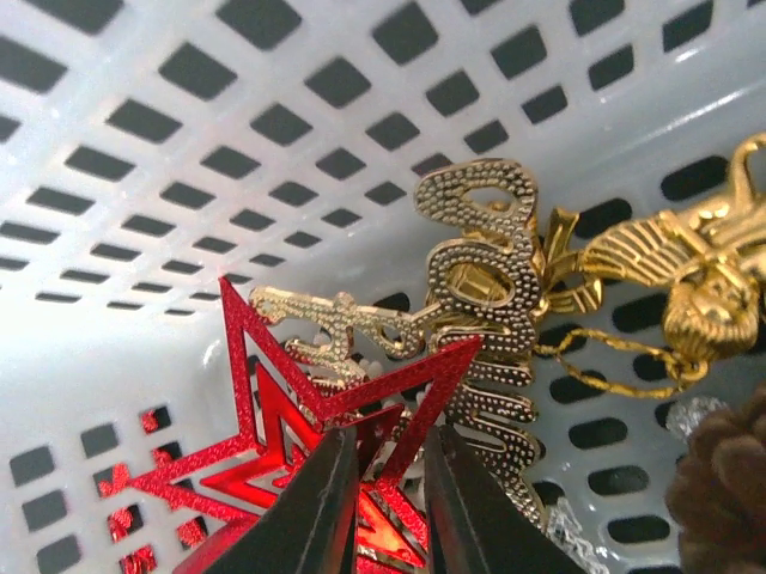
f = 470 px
The lateral shift required before the jaws line up with the pine cone located at (724,480) is four centimetres to the right.
The lateral shift required before the jaws line up with the gold angel located at (688,275) is five centimetres to the right.
The lateral shift required before the jaws line up with the red glitter star located at (289,413) is two centimetres to the left.
Distance from the claw tips to the gold lettered ornament located at (479,300) is estimated at four centimetres.
